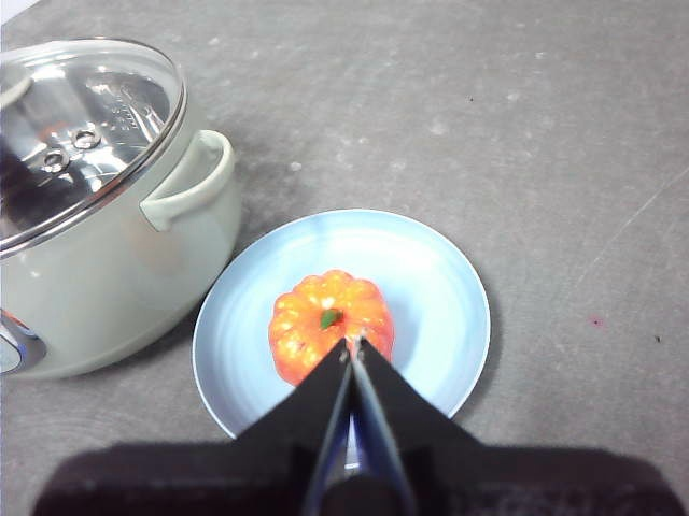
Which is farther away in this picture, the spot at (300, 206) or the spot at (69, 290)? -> the spot at (300, 206)
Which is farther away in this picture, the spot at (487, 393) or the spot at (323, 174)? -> the spot at (323, 174)
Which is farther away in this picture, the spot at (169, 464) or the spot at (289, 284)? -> the spot at (289, 284)
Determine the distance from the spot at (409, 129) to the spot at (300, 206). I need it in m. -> 0.141 m
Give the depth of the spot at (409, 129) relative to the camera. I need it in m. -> 0.483 m
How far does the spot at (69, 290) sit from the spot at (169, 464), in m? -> 0.261 m
